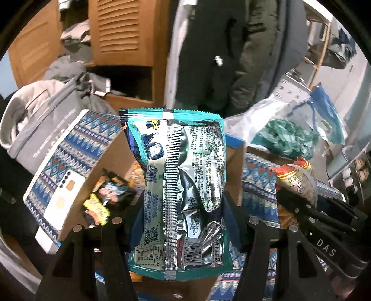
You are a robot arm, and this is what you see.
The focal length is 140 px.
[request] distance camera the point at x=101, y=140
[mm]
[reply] 359 millimeters
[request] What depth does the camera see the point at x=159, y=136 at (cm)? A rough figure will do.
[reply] 11 centimeters
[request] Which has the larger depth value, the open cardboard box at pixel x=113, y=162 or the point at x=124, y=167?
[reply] The point at x=124, y=167
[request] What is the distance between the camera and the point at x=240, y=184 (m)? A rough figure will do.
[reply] 0.20 meters
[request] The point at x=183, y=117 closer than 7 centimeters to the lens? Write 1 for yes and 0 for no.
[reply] 0
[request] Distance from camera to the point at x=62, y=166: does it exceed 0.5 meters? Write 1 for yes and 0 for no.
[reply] 0
